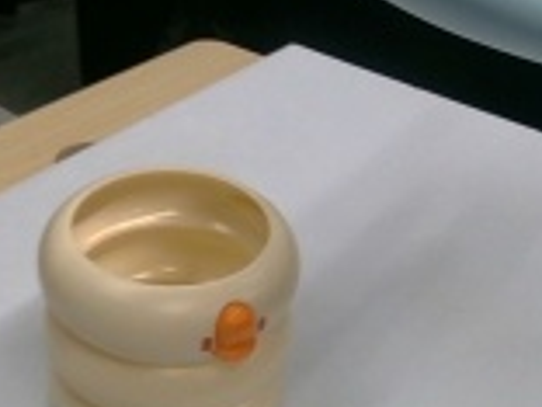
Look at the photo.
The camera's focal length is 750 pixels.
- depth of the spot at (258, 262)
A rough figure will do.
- 28 cm
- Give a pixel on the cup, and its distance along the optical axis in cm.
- (168, 318), 26 cm
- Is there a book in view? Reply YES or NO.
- NO
